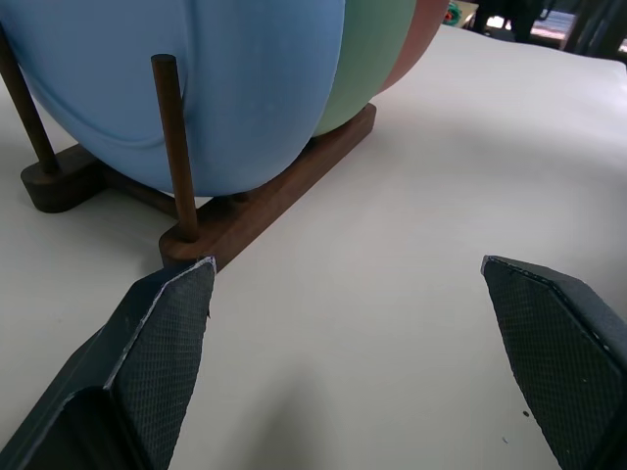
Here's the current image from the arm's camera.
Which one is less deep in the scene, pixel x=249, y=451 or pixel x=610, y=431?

Pixel x=610, y=431.

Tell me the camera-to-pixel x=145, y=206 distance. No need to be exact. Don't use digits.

Twenty-two centimetres.

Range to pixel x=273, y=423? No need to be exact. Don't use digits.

Thirteen centimetres.

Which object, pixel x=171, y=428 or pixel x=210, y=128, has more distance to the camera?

Pixel x=210, y=128.

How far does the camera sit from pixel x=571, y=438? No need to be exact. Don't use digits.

Seven centimetres.

